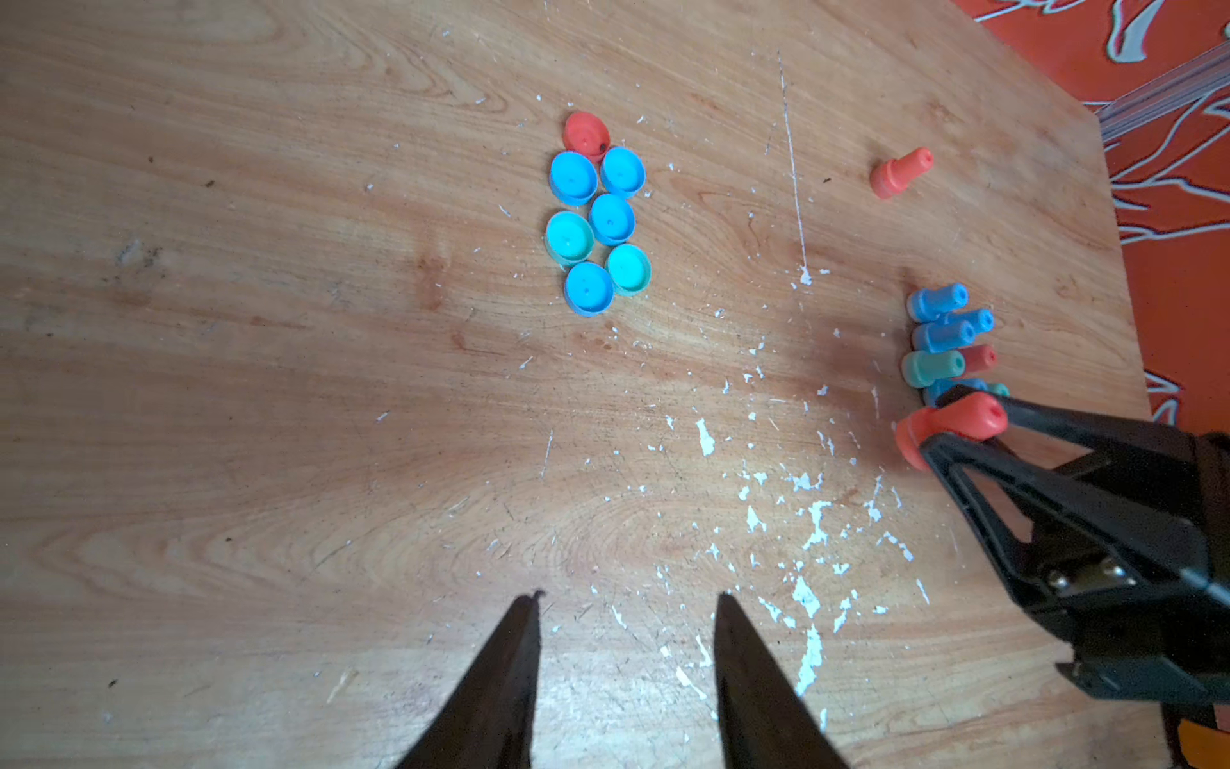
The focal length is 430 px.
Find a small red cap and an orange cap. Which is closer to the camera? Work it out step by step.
Small red cap: at (587, 137), depth ~ 24.9 cm
Orange cap: at (975, 418), depth ~ 18.8 cm
Compare the depths: 18.8 < 24.9
Closer to the camera: orange cap
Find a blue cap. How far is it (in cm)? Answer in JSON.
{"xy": [574, 177], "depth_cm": 24.1}
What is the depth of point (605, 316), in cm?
23.8
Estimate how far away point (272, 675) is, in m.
0.159
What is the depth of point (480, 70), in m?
0.232
